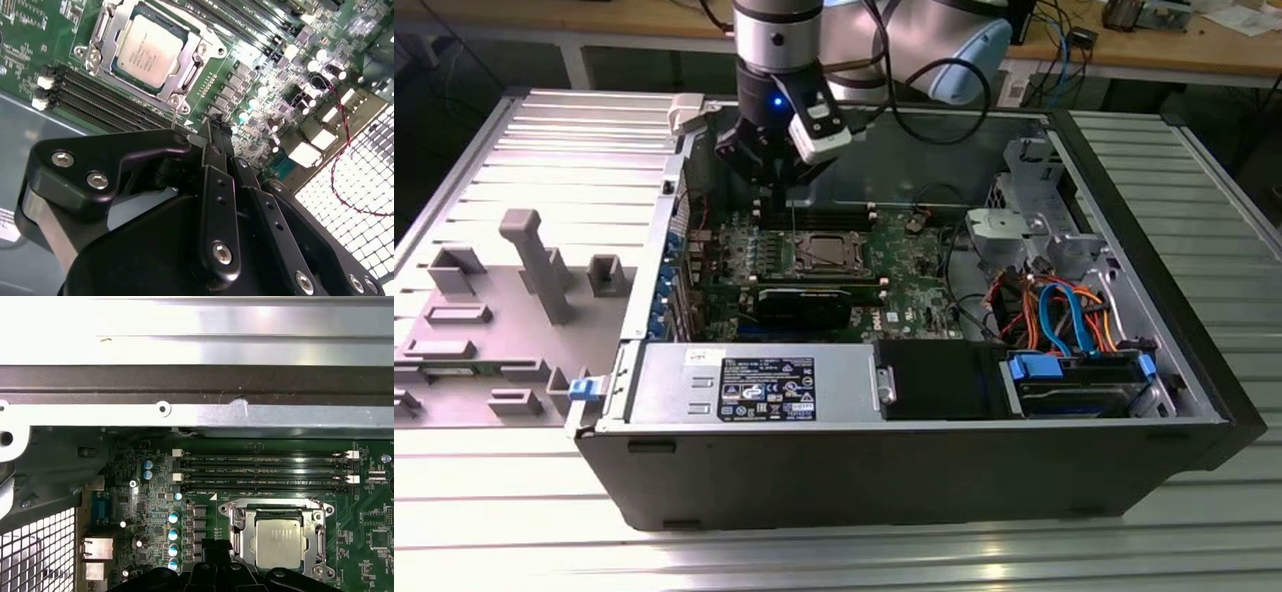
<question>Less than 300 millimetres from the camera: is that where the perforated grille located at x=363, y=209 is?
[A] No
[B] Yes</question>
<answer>B</answer>
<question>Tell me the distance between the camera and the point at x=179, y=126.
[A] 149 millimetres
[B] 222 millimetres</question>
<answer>B</answer>
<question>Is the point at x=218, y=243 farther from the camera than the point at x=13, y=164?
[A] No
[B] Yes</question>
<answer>A</answer>
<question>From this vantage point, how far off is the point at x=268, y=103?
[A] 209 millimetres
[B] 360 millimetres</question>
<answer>A</answer>
